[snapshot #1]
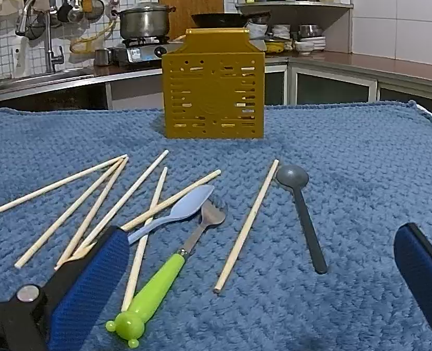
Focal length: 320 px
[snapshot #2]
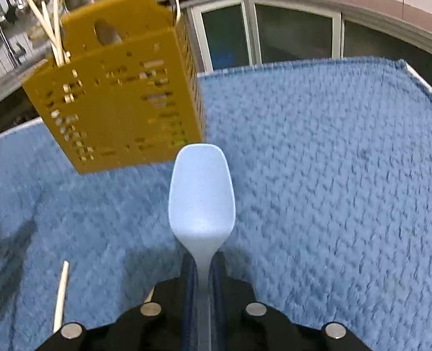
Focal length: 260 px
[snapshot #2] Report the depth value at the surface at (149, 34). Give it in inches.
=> about 6.6 inches
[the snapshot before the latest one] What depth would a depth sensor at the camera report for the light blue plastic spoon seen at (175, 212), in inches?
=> about 11.8 inches
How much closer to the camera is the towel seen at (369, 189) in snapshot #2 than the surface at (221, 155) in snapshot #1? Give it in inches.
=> 8.8 inches
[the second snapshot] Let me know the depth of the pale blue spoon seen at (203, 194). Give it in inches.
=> about 4.9 inches
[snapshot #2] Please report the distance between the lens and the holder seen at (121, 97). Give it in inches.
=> about 8.0 inches
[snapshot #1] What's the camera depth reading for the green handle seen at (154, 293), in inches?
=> about 7.9 inches
